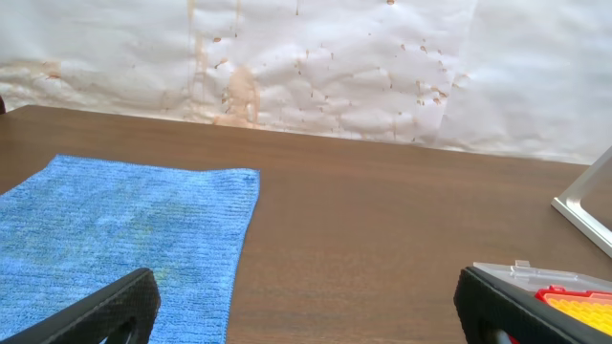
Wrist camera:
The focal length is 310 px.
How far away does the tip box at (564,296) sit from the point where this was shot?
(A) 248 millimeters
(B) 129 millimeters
A

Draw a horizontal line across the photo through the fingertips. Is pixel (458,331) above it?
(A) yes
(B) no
B

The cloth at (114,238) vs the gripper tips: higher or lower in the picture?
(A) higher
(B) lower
A

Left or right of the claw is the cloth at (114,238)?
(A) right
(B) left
B

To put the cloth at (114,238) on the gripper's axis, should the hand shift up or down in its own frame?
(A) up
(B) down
B

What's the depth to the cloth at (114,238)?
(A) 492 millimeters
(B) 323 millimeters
B

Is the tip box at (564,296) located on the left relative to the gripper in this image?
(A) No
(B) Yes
A

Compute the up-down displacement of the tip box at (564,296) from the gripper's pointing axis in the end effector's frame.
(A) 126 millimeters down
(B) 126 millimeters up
A

